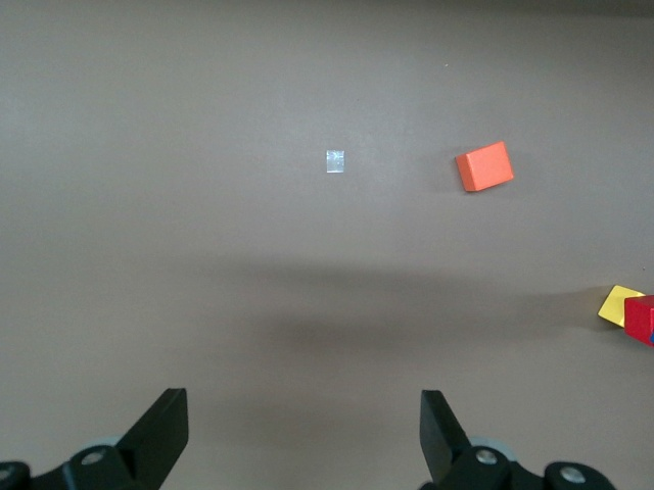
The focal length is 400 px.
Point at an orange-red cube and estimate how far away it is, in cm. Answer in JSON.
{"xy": [484, 167], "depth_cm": 48.9}
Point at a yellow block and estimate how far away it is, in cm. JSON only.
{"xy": [611, 310], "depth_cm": 53.9}
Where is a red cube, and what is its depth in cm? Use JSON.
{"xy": [639, 308], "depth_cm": 47.9}
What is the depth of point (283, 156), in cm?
54.8
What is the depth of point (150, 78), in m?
0.539
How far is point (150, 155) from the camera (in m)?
0.554
